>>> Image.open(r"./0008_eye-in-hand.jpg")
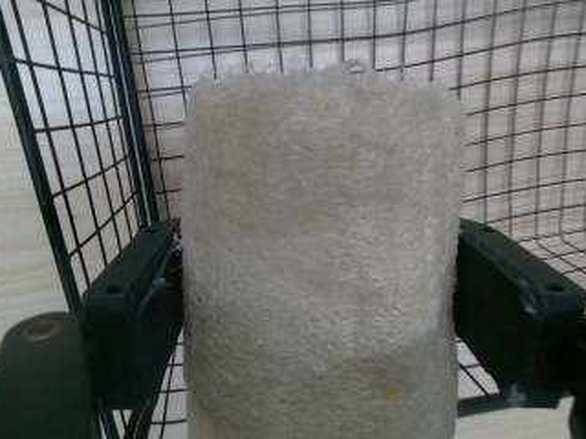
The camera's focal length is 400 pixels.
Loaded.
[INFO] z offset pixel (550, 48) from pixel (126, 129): 2.6 cm
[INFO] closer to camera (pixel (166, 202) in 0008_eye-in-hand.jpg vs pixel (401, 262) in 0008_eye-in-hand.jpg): Pixel (401, 262) in 0008_eye-in-hand.jpg
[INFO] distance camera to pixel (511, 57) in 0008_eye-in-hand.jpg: 17.3 cm
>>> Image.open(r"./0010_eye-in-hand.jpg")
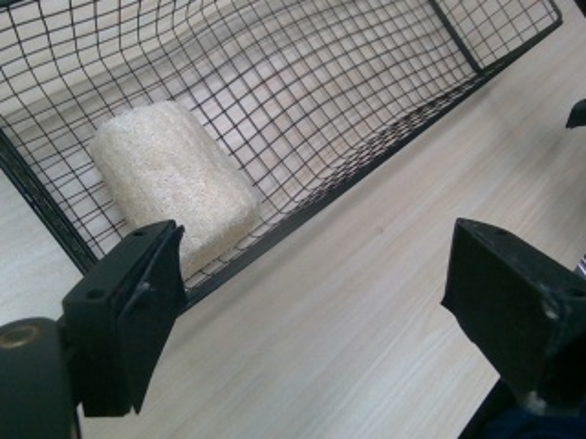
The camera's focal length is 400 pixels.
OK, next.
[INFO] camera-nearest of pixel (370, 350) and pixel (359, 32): Pixel (370, 350)
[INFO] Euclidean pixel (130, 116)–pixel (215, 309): 12.1 cm
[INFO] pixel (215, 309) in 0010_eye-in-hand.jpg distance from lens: 24.0 cm
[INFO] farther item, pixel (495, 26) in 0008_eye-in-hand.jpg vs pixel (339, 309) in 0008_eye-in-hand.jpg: Pixel (495, 26) in 0008_eye-in-hand.jpg
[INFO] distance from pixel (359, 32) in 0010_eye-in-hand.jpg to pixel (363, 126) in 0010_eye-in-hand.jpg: 8.4 cm
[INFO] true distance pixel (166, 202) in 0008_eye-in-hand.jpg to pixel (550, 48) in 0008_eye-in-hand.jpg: 17.7 cm
